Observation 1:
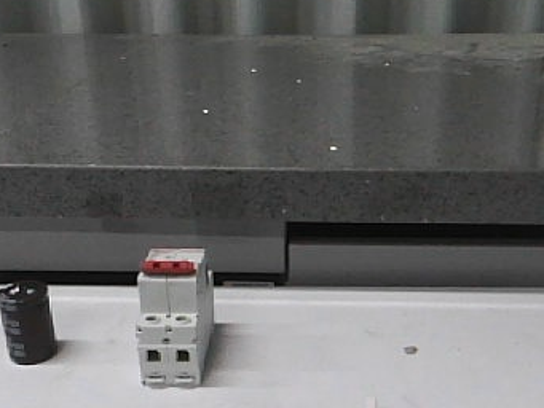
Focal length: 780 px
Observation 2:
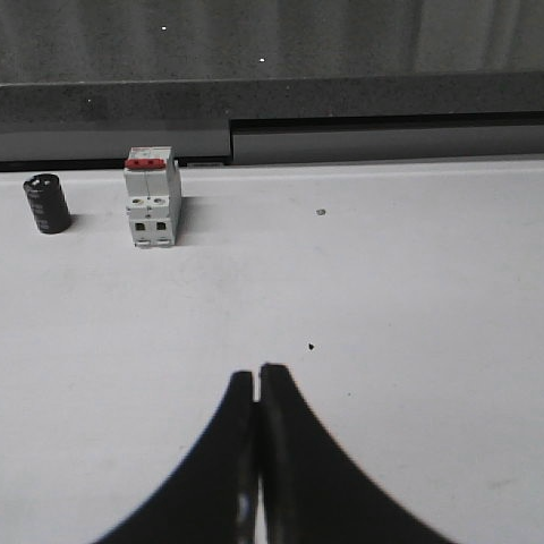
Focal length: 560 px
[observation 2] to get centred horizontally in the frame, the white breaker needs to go right.
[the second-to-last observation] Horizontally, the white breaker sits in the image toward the left.
